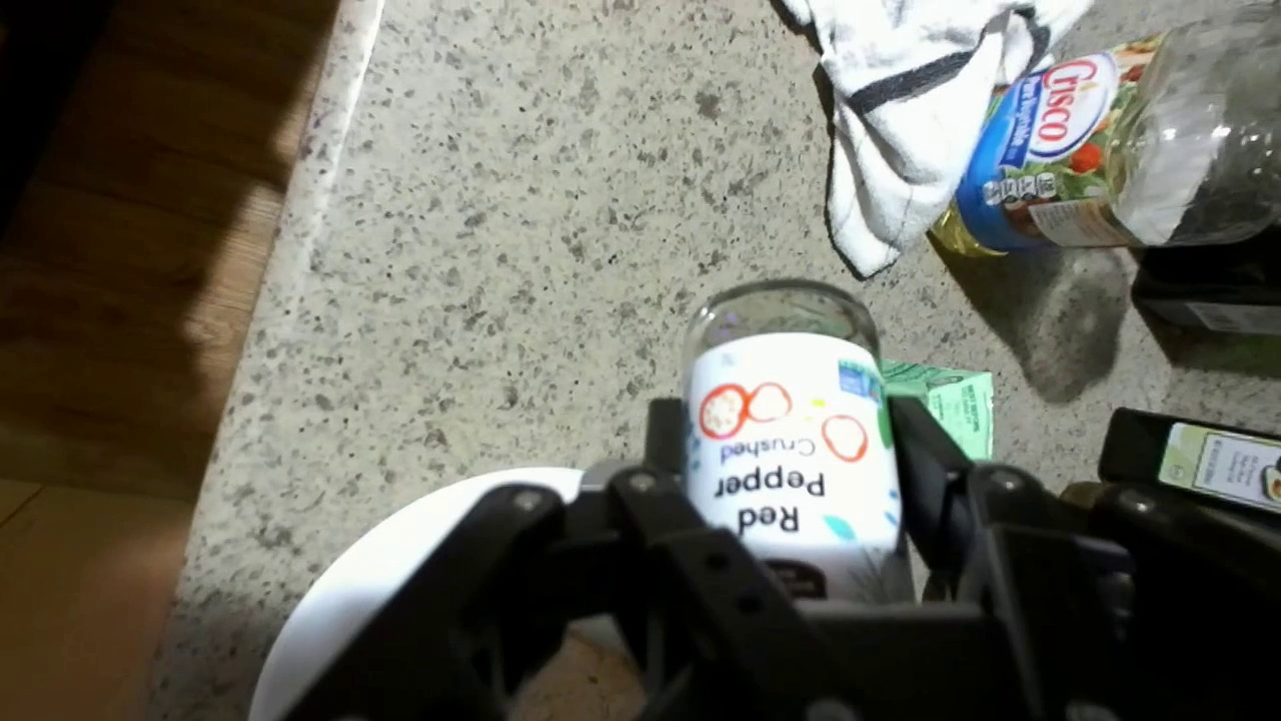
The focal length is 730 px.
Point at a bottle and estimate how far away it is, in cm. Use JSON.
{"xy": [1127, 158], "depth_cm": 33.2}
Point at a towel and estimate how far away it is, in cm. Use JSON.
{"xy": [918, 53], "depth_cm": 36.8}
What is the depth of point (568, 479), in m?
0.341
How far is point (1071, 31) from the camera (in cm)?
48.1
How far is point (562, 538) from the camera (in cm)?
11.6
